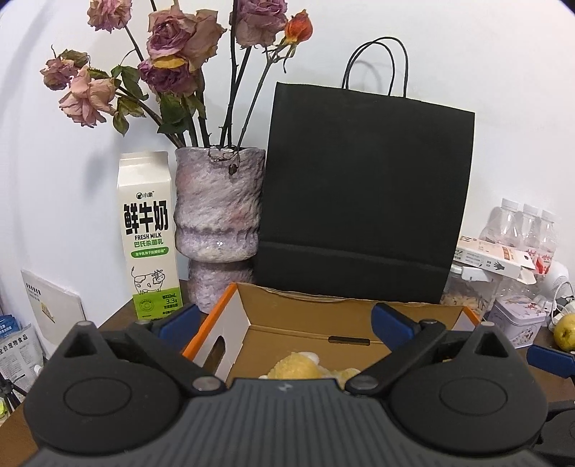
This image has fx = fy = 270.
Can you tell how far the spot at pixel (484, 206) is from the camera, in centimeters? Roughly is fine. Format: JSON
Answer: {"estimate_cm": 38}
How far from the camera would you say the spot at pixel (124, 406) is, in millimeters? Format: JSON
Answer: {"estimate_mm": 43}
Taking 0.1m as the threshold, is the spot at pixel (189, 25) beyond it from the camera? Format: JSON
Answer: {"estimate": true}
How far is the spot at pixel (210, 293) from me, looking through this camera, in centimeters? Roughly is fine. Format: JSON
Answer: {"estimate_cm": 37}
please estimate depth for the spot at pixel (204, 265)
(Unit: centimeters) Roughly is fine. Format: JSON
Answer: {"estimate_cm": 37}
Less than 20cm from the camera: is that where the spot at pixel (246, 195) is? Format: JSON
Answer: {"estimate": false}
